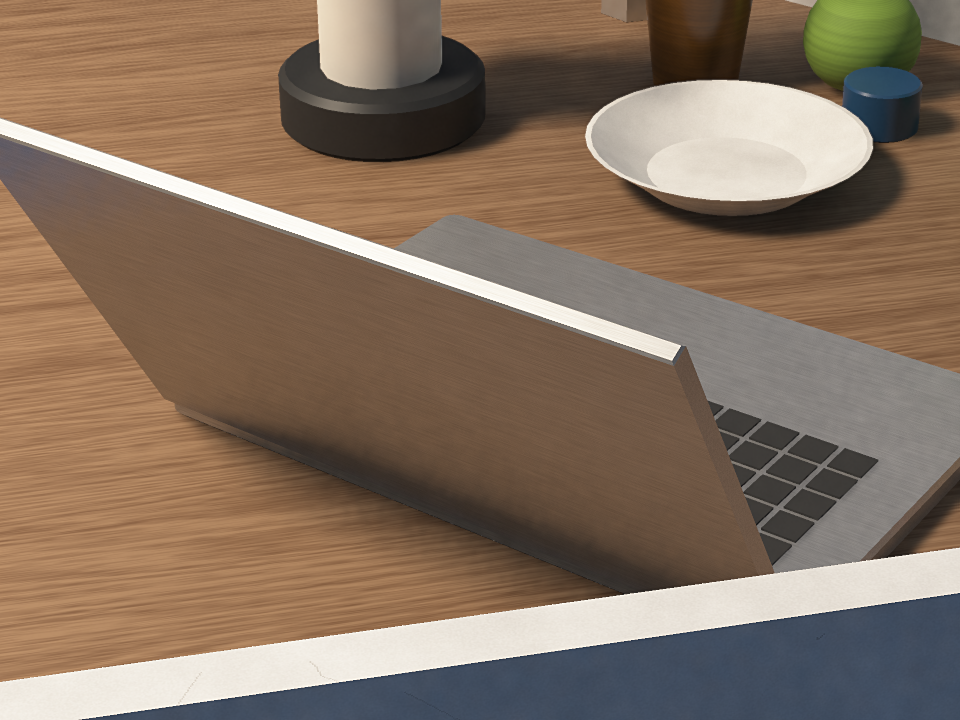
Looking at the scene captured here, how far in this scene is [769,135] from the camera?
4.057 feet

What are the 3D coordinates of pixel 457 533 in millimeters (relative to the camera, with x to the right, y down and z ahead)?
(-9, 72, 918)

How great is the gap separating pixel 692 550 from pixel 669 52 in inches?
21.35

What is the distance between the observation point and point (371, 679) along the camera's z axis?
57.7cm

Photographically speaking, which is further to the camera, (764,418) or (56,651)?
(764,418)

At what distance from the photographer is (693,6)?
4.132 ft

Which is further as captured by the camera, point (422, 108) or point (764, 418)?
point (422, 108)

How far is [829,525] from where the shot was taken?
2.949 ft

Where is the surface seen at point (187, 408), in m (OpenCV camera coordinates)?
(-0.132, 0.022, 0.993)

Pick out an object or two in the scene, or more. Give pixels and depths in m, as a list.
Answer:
- plate (728,144): 1.233 m

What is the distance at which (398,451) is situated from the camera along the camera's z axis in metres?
0.887

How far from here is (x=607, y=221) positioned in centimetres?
116.2

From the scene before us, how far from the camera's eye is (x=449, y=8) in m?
1.425

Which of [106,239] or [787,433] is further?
[787,433]

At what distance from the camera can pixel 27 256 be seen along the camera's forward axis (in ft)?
3.724

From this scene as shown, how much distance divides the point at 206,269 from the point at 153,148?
1.412ft

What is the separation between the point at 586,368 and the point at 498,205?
0.468 meters

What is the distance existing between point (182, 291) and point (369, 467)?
0.379ft
